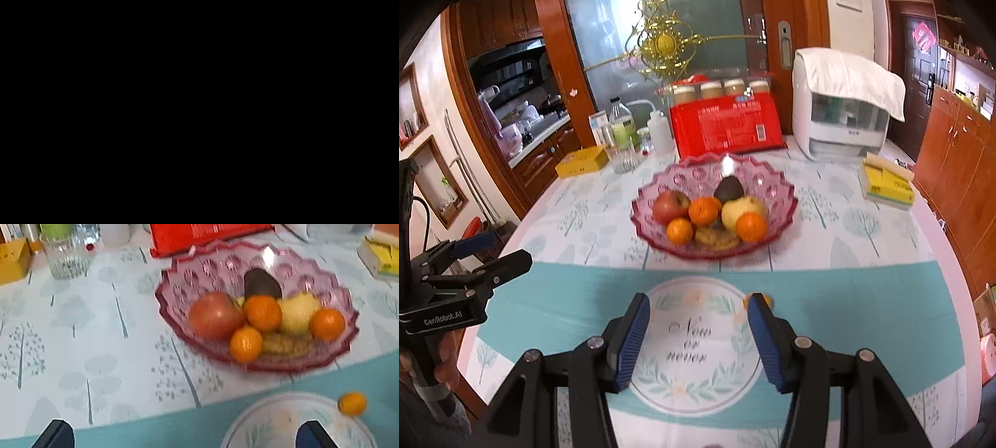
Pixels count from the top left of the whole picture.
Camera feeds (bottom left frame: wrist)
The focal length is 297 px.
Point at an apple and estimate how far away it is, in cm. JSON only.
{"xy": [215, 316], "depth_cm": 34.0}
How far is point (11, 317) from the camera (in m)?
0.453
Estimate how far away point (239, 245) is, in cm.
46.9
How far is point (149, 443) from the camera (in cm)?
31.0
